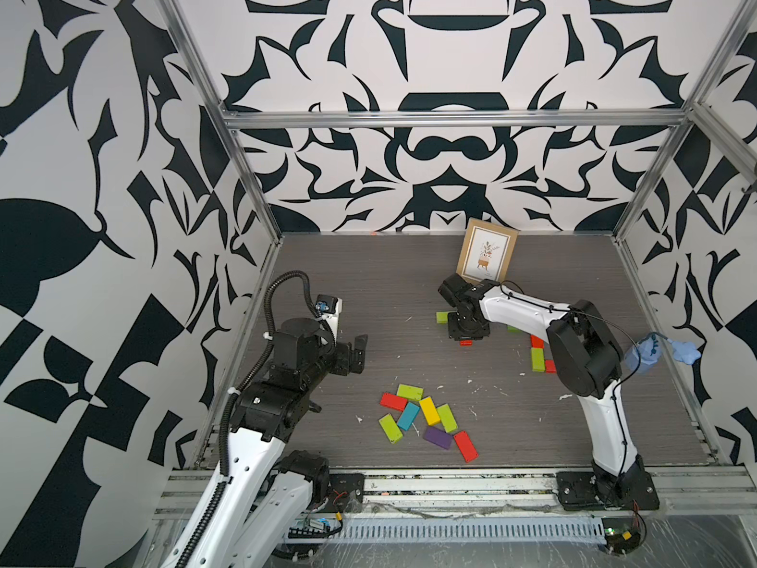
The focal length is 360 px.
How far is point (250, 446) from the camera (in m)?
0.465
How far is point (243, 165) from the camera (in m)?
1.032
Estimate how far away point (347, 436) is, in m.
0.840
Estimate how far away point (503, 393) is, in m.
0.894
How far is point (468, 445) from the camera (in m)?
0.814
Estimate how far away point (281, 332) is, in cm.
53.1
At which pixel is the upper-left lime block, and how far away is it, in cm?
(416, 393), 88.0 cm
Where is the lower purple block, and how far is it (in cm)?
(433, 435), 83.1 cm
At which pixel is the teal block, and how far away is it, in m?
(409, 413), 0.853 m
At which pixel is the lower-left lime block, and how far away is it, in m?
(389, 424), 0.836 m
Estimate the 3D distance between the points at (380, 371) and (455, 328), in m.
0.221
